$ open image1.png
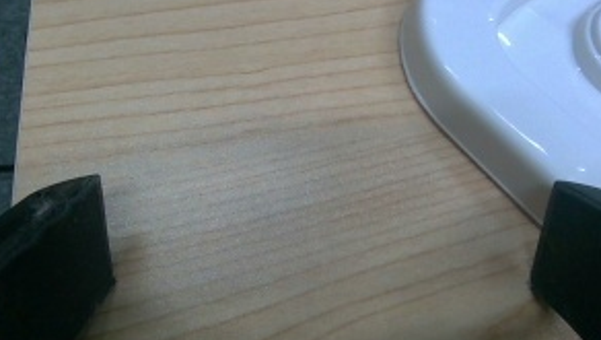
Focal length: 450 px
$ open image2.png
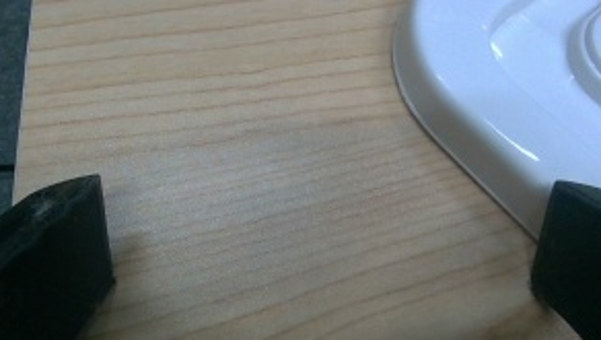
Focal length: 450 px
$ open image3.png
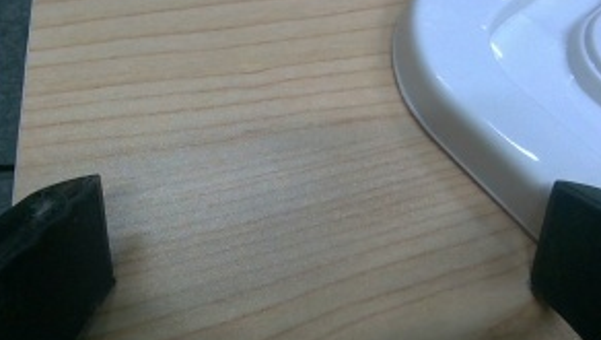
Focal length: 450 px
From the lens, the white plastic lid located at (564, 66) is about 0.119 meters away.
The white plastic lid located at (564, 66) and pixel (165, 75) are 0.105 meters apart.
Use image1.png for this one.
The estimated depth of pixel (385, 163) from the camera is 0.113 meters.
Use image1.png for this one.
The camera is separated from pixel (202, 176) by 0.109 meters.
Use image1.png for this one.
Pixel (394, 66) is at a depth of 0.126 meters.
